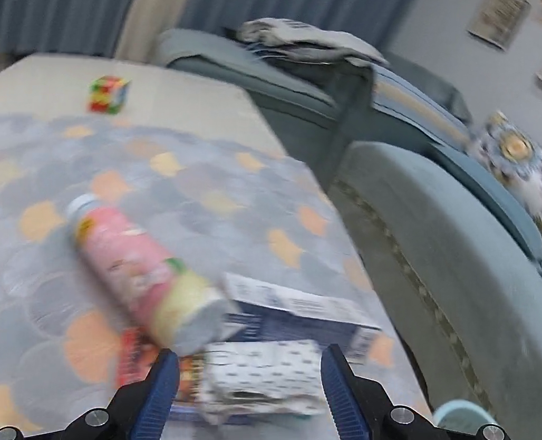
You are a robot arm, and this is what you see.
the pink bottle located at (141,268) depth (from camera) (cm) ... 18.9
farthest of the red-orange flat packet located at (133,358) and the spot at pixel (340,82) ... spot at pixel (340,82)
camera depth of the colour cube located at (108,94) (cm) ... 48.4
farthest of the spot at pixel (363,158) and the crumpled white dotted wrapper located at (260,381) ... spot at pixel (363,158)
